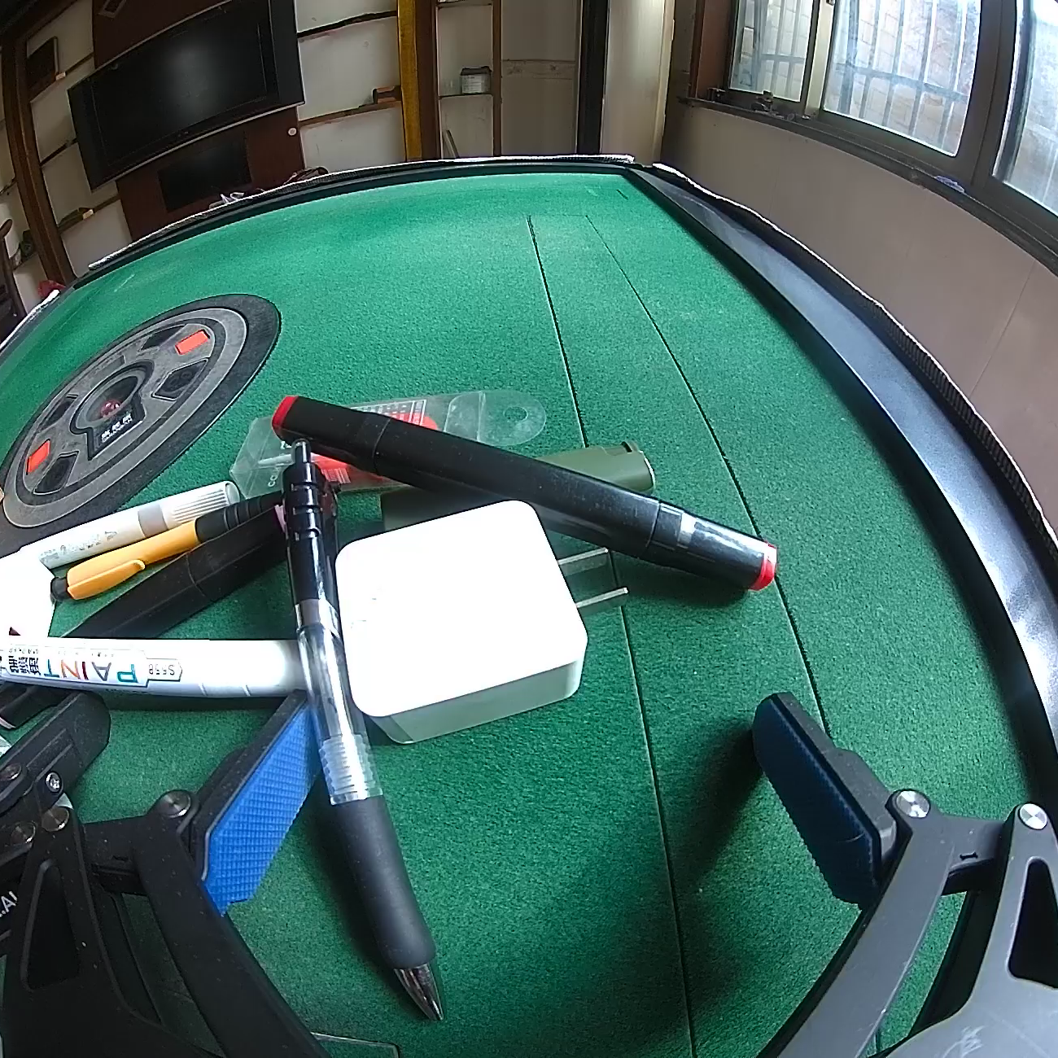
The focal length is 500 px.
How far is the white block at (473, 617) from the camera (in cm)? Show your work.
True size ~ 4.9 cm
Edges: (346, 652), (569, 591)
Size in pixels = sqrt((569 - 346)**2 + (652 - 591)**2) = 231 px
Depth = focal length * true size / size in pixels = 500 * 4.9 / 231 = 10.6 cm
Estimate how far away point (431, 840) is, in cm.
9.4
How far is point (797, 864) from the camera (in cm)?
8.8
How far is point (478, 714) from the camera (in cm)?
10.3
